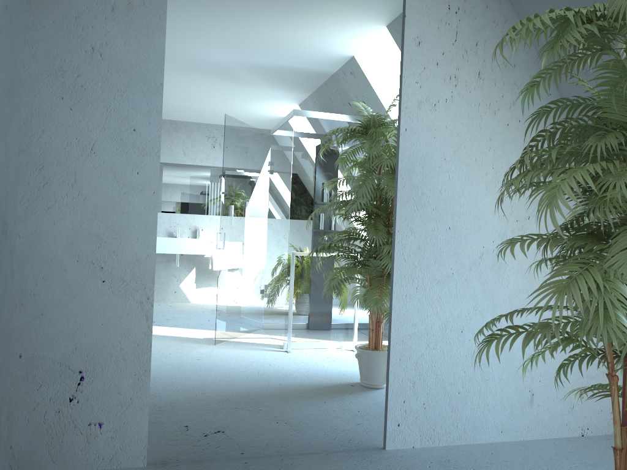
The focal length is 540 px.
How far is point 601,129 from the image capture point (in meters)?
1.81

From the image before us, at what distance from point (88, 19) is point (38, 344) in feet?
4.38

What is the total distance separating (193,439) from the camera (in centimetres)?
237

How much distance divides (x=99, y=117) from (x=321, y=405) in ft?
5.25

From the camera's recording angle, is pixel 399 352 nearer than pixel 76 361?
No

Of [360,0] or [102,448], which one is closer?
[102,448]

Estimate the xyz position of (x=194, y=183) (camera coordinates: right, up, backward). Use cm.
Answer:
(-52, 23, -236)

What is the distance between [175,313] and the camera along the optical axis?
92.4 inches

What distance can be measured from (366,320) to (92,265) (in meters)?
1.25

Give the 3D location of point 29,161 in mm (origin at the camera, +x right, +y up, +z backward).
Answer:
(-1135, 295, -2171)

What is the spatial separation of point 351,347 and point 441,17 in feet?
5.45

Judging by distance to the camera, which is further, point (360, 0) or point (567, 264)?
point (360, 0)

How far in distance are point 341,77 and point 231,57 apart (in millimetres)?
516

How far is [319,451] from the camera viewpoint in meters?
2.53

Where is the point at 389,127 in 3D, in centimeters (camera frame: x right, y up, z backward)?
(37, 52, -261)

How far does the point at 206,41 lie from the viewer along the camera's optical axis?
2368mm

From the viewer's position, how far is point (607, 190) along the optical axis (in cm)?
171

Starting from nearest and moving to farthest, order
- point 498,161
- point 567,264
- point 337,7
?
point 567,264 → point 337,7 → point 498,161

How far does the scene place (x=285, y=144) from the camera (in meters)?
2.47

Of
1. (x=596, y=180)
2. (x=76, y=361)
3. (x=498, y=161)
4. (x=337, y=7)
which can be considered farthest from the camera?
(x=498, y=161)

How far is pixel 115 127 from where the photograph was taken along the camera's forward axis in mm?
2256

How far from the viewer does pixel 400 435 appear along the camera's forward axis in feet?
8.60

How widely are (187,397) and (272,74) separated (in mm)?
1480
